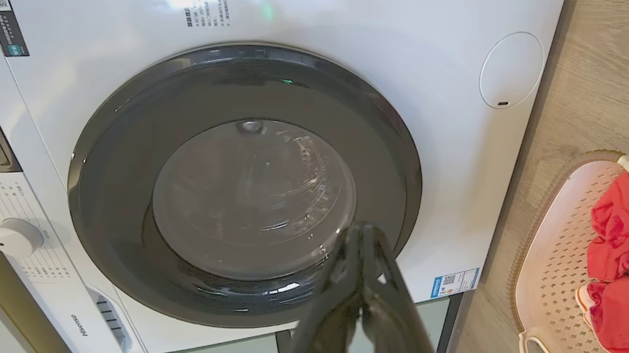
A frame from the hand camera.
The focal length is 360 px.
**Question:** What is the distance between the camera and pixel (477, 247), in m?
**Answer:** The camera is 0.713 m from pixel (477, 247).

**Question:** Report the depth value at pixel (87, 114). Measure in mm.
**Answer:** 461 mm or so.

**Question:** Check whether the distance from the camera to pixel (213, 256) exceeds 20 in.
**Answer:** Yes.

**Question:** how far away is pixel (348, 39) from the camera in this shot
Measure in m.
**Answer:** Estimated at 0.460 m.

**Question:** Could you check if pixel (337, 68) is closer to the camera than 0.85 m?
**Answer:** Yes.

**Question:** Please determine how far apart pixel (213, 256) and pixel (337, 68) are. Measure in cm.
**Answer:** Somewhere around 36.8 cm.

